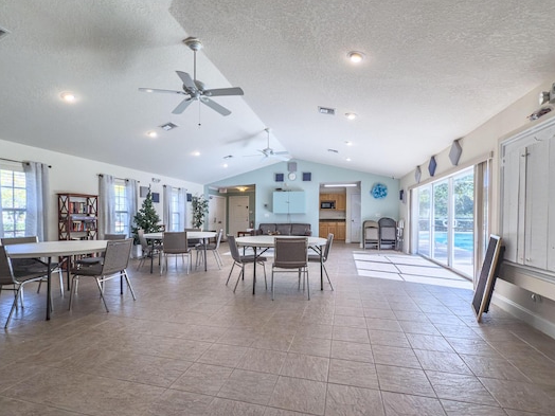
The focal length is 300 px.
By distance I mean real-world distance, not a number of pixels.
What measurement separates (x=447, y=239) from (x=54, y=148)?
26.1ft

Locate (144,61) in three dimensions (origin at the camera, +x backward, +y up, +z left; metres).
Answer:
(-3.59, 1.81, 1.65)

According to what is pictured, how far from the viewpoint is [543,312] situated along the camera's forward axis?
2.94 m

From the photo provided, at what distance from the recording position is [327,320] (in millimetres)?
3221

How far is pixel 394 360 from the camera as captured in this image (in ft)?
7.72

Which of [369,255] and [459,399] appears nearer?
[459,399]

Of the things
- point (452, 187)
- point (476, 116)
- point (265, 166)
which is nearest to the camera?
point (476, 116)

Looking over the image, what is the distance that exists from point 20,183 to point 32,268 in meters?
2.57

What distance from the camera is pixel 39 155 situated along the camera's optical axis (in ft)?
17.7

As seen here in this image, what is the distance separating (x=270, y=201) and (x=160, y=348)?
8959mm

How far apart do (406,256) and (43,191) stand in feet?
27.4

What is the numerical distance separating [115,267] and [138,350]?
1.52 meters

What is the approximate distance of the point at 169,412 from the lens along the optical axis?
1706mm

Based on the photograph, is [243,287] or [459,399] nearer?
[459,399]

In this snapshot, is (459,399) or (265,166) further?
(265,166)

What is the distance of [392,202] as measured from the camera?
1028cm

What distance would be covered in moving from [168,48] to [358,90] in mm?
2319

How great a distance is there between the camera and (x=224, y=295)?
412 centimetres

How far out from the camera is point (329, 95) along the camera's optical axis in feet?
13.2

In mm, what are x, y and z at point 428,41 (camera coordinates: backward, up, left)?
(-2410, 1354, -1223)

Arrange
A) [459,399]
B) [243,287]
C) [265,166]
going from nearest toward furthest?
[459,399], [243,287], [265,166]

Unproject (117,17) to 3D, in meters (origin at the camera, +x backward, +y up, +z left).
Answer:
(-2.72, 1.81, 1.52)

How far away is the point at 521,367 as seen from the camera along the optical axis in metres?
2.25
